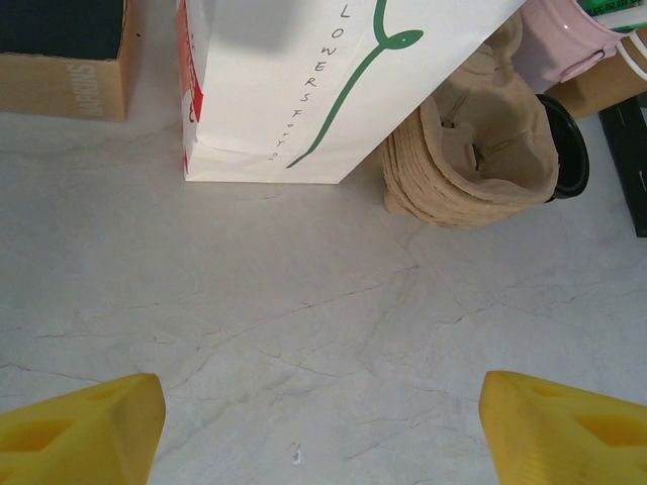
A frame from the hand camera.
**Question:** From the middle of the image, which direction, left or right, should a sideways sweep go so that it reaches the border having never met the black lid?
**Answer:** left

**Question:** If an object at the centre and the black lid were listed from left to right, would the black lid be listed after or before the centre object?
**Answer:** after

